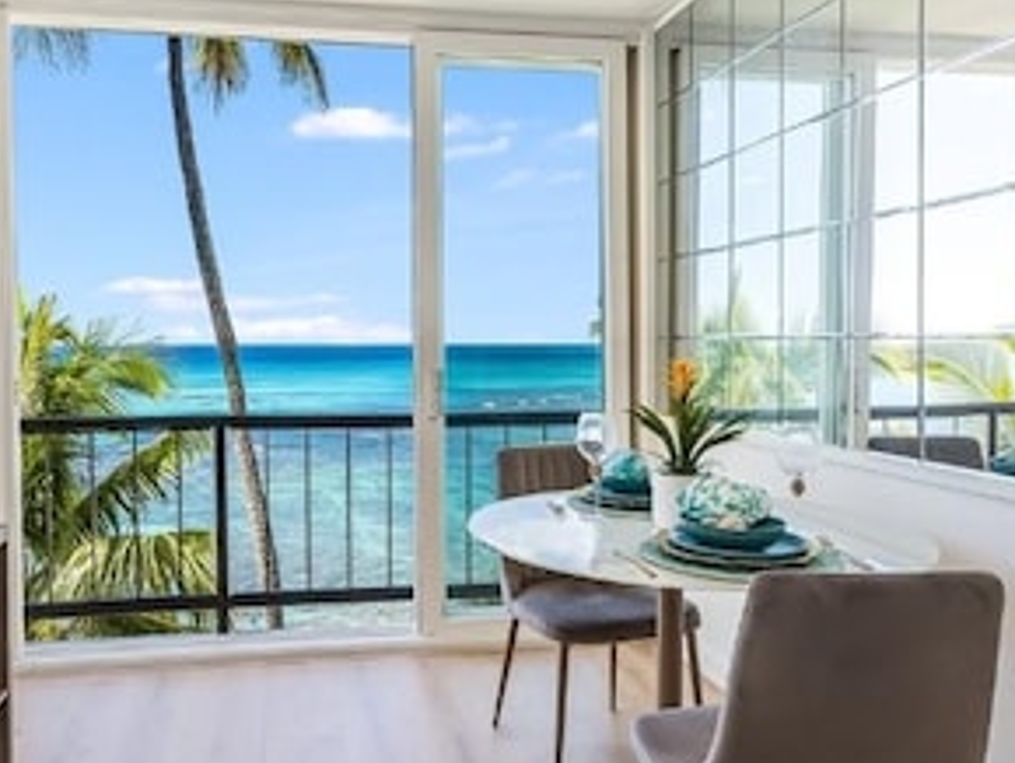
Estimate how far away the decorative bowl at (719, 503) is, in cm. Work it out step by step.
Endpoints: (679, 498), (772, 514)
Physical size ~ 19.0 cm
Size in the image = sqrt((772 - 679)**2 + (514 - 498)**2) = 94 px
Focal length ~ 910 px
Depth = focal length * physical size / size in the image = 910 * 19.0 / 94 = 183.9 cm
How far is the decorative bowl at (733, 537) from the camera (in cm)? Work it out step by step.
Endpoints: (676, 537), (794, 537)
Physical size ~ 23.1 cm
Size in the image = 794 - 676 = 118 px
Depth = focal length * physical size / size in the image = 910 * 23.1 / 118 = 178.1 cm
